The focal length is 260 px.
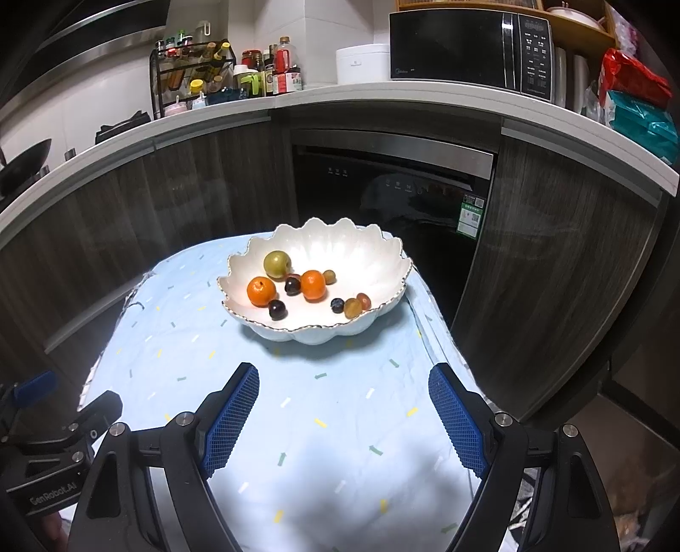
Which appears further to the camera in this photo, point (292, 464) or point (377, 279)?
point (377, 279)

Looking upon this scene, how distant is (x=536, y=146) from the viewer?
11.06 inches

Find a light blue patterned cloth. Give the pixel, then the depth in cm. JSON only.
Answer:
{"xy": [191, 340], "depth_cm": 34.8}

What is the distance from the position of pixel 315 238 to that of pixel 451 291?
13.01 inches

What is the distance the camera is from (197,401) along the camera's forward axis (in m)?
0.270

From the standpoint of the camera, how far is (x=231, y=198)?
700 mm

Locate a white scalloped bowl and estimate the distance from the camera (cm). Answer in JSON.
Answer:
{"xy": [340, 251], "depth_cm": 47.6}

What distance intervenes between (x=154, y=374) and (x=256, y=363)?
16.6cm

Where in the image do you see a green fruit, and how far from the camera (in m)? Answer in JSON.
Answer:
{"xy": [277, 264], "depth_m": 0.425}

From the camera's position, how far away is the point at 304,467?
0.213 meters

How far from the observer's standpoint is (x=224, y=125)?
1.837 feet

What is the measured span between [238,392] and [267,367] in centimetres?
24.1

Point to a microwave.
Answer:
[468,47]

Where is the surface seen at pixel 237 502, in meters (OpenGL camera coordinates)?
(-0.102, -0.205, -0.177)

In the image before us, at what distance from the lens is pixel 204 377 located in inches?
11.81

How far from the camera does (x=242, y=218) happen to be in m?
0.763

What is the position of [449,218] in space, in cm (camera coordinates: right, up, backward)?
(21.7, 15.1, -48.5)

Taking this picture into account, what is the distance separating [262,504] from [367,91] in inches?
26.31

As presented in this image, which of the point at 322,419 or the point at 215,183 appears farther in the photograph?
the point at 215,183

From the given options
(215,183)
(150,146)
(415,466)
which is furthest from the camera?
(215,183)

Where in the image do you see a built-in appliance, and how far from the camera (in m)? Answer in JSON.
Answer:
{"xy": [391, 187], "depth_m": 0.550}

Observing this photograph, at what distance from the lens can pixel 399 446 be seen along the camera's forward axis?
0.225m
